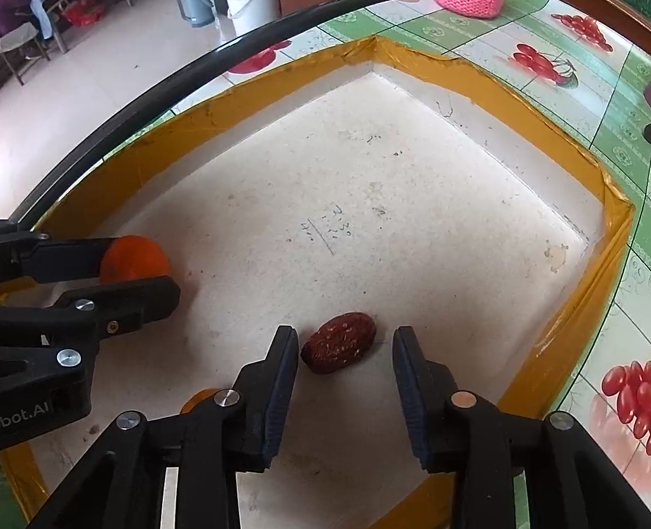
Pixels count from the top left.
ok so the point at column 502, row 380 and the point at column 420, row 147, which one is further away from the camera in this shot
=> the point at column 420, row 147
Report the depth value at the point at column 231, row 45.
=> 219 mm
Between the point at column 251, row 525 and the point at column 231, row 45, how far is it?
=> 306 mm
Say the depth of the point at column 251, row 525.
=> 102 mm
